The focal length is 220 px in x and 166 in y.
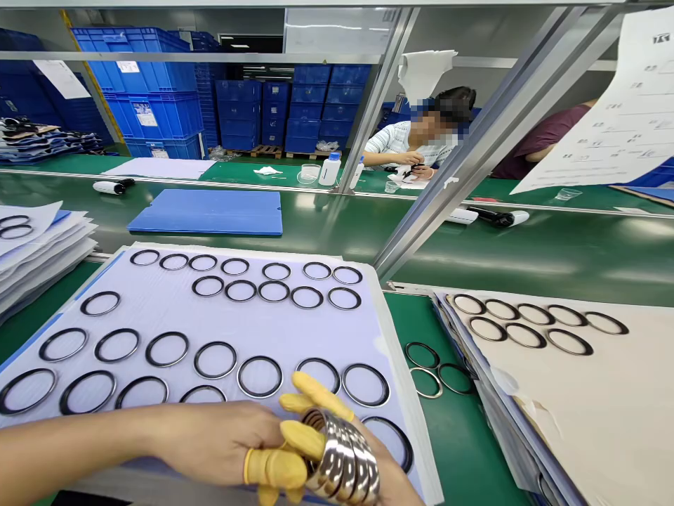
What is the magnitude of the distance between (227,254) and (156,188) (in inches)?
32.57

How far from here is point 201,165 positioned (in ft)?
3.557

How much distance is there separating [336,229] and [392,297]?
2.418ft

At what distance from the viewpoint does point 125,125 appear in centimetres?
97.5

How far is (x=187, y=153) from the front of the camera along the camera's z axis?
1217mm

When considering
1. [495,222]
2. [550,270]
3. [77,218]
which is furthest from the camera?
[495,222]

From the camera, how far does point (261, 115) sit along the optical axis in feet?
11.709

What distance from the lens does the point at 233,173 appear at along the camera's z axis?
107.0 cm

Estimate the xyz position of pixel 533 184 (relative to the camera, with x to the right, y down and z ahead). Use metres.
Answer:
(0.192, -0.096, 0.303)

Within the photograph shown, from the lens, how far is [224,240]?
5.000 ft

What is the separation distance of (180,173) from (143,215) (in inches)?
21.21

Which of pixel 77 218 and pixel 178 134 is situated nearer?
pixel 77 218

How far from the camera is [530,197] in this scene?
4.864 ft

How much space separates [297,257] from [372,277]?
150 millimetres

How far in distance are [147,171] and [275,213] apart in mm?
874

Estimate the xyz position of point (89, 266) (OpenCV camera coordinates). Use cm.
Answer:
(-63.1, 5.1, 41.4)

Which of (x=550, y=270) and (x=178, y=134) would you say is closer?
(x=550, y=270)

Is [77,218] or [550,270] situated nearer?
[77,218]

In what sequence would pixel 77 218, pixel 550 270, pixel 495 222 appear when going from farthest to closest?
pixel 495 222 > pixel 550 270 > pixel 77 218

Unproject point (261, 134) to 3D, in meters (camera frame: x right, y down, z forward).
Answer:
(-1.331, -2.866, 3.734)

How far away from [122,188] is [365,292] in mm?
1082

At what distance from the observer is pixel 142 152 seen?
3.740 feet

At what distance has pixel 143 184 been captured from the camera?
806mm
